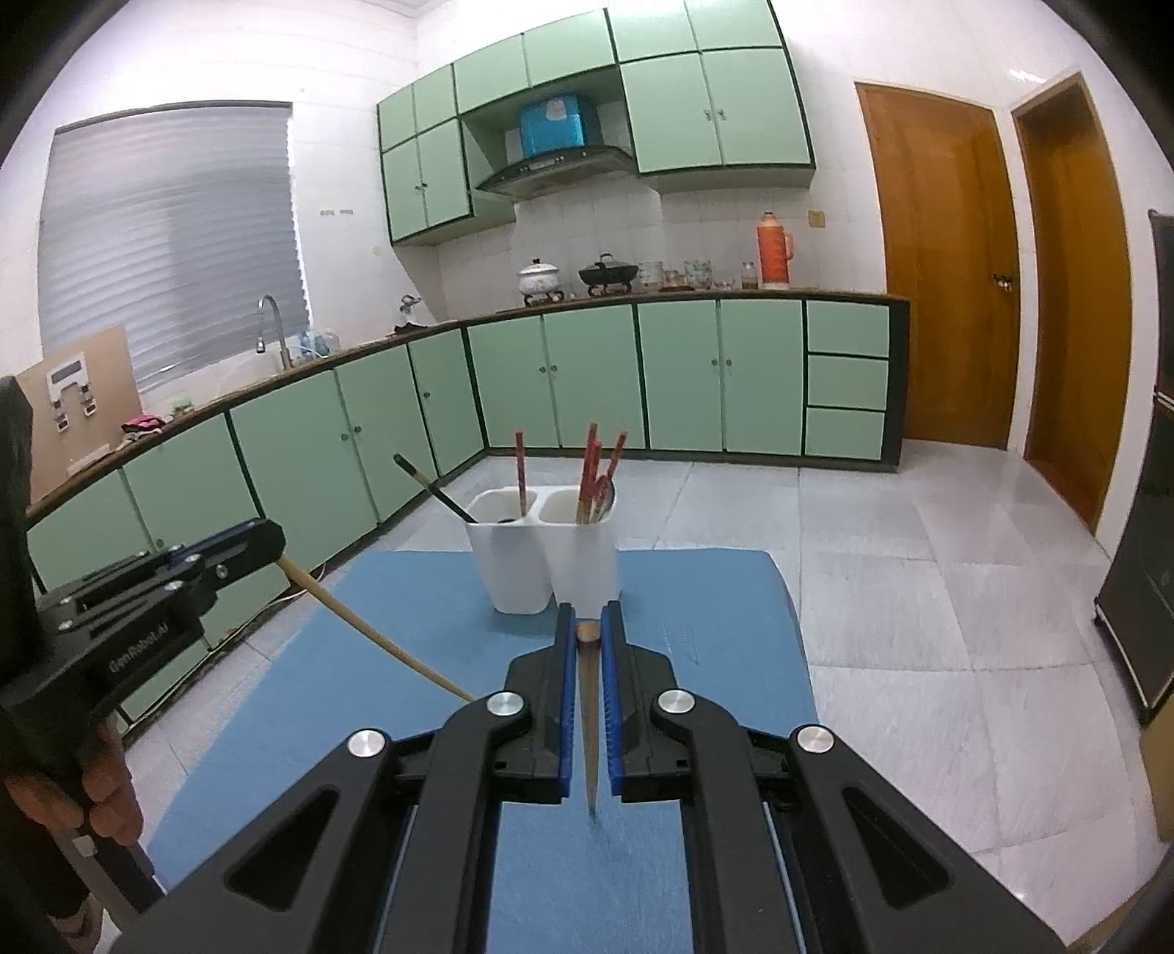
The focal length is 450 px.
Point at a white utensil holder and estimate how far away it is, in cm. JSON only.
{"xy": [511, 558], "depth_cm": 43.6}
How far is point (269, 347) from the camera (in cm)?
162.8
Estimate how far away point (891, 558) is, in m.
1.193
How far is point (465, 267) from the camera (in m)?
2.581
